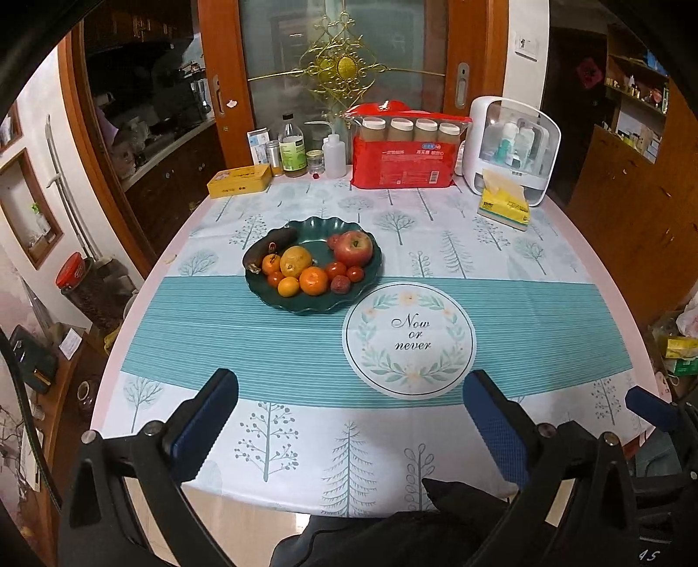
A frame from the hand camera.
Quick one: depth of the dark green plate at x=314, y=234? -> 0.532 m
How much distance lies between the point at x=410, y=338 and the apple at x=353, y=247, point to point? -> 0.170 m
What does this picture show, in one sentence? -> It shows a home dining table with a dish of fruit and various household items on it, seen from above a pair of dark gripper arms.
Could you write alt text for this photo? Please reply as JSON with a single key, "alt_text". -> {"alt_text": "Robot gripper arms in front of a table with a patterned cloth, a green dish of assorted fruit, and household items along the back edge"}
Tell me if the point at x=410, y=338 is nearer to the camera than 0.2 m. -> No
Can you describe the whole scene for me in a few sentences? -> Dark gripper arms with blue pads reach over a table covered by a white and teal cloth printed with trees. A green dish of fruit sits on it, with bottles, a red package and tissue packs towards the back. Behind the table are wood-framed glass doors with a gold ornament, and dark cabinets show through a doorway on the left.
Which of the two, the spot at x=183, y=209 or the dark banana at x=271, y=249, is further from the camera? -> The spot at x=183, y=209
